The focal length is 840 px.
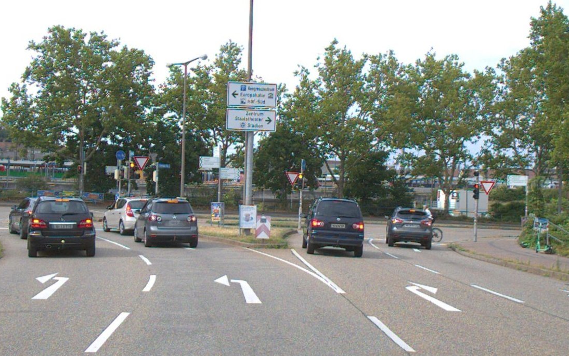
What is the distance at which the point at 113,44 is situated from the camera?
65.0 m

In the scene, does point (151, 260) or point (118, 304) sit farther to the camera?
point (151, 260)

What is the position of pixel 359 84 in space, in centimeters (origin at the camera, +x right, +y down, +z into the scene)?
(647, -769, 7309)

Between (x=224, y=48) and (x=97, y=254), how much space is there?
48939mm

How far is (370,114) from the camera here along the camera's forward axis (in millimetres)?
73374

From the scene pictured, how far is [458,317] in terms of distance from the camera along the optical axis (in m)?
12.0

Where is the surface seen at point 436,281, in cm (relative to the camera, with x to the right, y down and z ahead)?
(327, 212, 1823)

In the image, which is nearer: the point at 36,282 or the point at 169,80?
the point at 36,282

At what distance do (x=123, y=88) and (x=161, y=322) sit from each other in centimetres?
5430

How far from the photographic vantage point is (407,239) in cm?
3536

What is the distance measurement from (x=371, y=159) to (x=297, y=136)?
382 inches

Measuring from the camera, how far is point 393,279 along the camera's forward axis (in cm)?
1786

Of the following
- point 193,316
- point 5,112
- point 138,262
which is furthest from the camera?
point 5,112

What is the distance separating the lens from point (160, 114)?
70785 millimetres

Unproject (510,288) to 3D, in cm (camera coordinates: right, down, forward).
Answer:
(465, 217, 1749)

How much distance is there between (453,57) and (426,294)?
2631 inches

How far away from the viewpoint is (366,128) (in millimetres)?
73663

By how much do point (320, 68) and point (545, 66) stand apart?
2342 cm

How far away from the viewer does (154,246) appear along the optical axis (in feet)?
87.6

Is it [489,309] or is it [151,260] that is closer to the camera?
[489,309]

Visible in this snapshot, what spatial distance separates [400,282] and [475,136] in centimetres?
6303

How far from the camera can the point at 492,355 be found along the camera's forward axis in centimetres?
905

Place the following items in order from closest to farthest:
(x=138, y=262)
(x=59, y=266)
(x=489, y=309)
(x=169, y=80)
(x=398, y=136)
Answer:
(x=489, y=309) < (x=59, y=266) < (x=138, y=262) < (x=169, y=80) < (x=398, y=136)
